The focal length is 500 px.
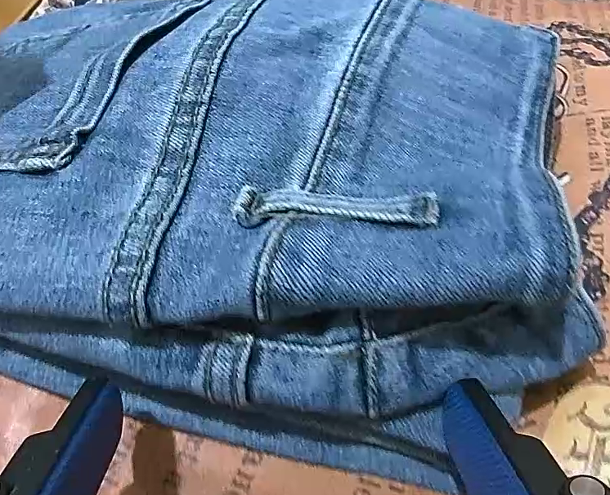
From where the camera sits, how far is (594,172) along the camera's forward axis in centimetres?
19.6

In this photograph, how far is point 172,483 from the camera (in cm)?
12.1

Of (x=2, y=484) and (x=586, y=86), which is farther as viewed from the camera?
(x=586, y=86)

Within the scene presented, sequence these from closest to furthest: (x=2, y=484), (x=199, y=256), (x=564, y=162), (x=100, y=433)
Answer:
(x=2, y=484), (x=100, y=433), (x=199, y=256), (x=564, y=162)

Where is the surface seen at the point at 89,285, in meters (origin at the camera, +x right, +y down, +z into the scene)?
(-0.052, 0.009, 0.114)

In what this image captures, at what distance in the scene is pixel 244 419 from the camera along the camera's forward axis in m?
0.13

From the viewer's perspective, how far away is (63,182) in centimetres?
13.4

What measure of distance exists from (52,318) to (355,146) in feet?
0.30

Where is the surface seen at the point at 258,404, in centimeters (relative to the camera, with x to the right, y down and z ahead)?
(-1.1, 3.7, 11.6)

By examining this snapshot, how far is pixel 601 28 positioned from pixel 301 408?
0.30 meters

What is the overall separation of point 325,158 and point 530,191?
5.3 cm

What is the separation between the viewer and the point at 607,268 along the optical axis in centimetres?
16.7

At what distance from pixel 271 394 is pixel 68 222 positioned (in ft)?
0.23

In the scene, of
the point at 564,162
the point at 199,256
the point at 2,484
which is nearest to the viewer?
the point at 2,484

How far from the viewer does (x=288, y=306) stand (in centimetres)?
10.8

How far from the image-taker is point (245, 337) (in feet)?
0.38

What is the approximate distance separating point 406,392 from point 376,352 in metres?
0.01

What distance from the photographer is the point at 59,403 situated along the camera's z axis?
0.12 metres

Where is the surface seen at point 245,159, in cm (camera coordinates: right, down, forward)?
(-1.5, -2.2, 12.8)

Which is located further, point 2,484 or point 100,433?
point 100,433

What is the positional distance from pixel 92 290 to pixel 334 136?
0.07 meters

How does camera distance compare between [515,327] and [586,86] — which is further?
[586,86]

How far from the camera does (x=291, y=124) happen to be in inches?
5.21
